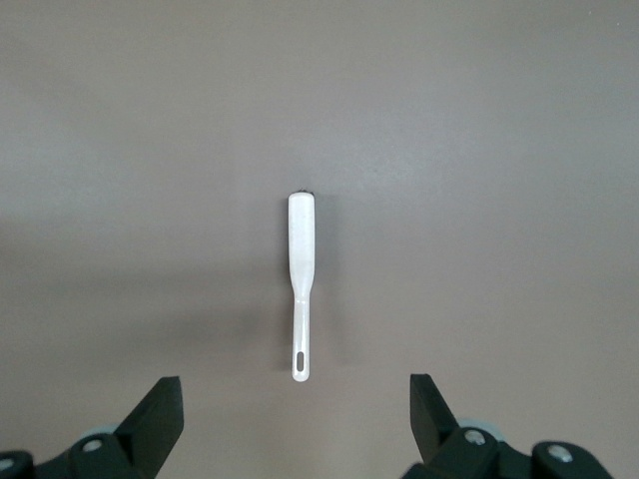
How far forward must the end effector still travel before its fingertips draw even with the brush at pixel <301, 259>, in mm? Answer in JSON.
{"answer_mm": 423}

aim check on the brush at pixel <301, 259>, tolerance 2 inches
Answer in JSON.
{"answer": true}

